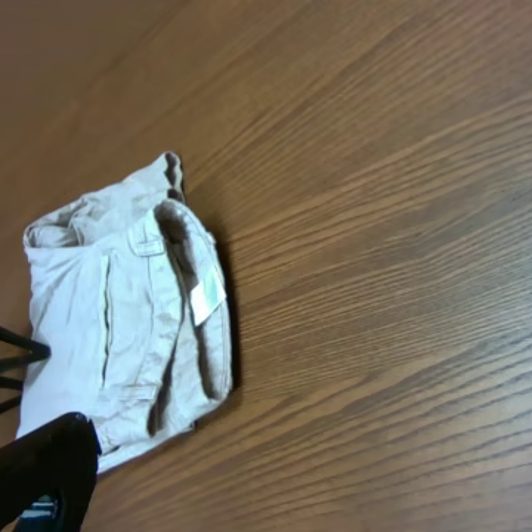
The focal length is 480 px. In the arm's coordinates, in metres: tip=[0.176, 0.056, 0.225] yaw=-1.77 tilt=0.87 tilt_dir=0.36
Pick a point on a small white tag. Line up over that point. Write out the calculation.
Small white tag: at (207, 296)
Going straight down, the gripper lands at: (529, 413)
Gap right in the picture: about -0.268 m
Gap up in the picture: about 0.098 m
Picture right, in the arm's axes = (cos(yaw), sin(yaw)) = (cos(-1.77), sin(-1.77)) = (-0.198, -0.980)
Picture up, in the arm's axes = (-sin(yaw), cos(yaw)) = (0.980, -0.198)
Move = gap right * picture right + gap up * picture up = -0.268 * (-0.198, -0.980) + 0.098 * (0.980, -0.198) = (0.149, 0.243) m
Goal = tip + move = (0.176, 0.056) + (0.149, 0.243) = (0.325, 0.299) m
Length of the move = sqrt(0.149^2 + 0.243^2) = 0.285 m
Lined up before moving (within 0.02 m)? 0.285 >= 0.02, so no
